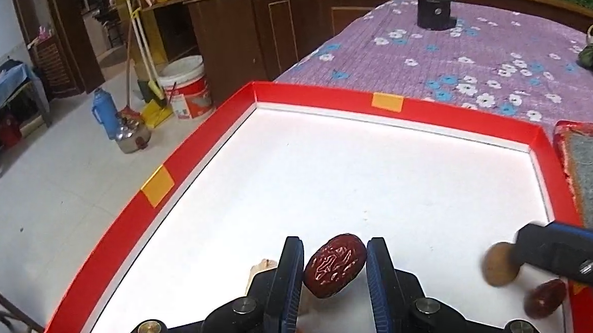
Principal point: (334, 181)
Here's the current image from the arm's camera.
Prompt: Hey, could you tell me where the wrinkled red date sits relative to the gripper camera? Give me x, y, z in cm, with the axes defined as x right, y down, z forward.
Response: (0.1, 3.4, 11.4)

